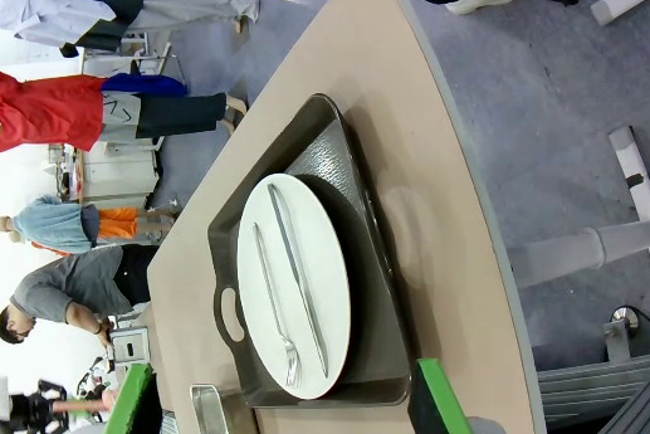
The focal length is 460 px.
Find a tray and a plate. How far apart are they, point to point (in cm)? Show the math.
Tray: pixel (313, 150), depth ≈ 47.3 cm
Plate: pixel (316, 239), depth ≈ 45.7 cm
Difference across the image ≈ 9.5 cm
Depth difference = 47.3 - 45.7 = 1.6 cm
Distance = sqrt(difference across the image^2 + depth difference^2) = sqrt(9.5^2 + 1.6^2) = 9.6 cm
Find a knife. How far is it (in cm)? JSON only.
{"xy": [277, 200], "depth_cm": 51.9}
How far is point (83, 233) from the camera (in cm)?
339.4
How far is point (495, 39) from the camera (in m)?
1.122
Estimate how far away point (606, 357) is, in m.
0.948
